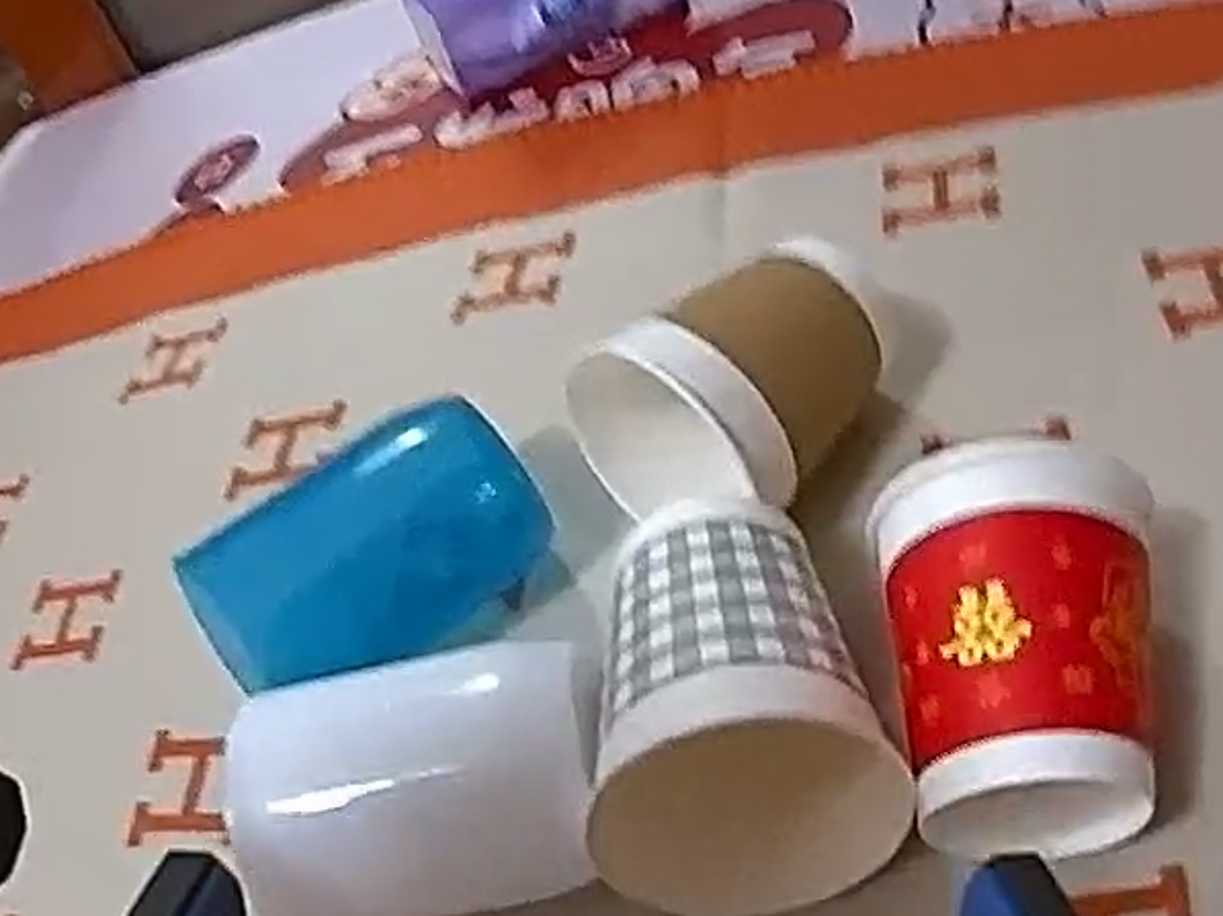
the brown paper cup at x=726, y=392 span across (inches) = 2.5
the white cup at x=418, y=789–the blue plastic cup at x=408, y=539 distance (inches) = 3.4
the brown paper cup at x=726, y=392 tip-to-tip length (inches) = 3.7
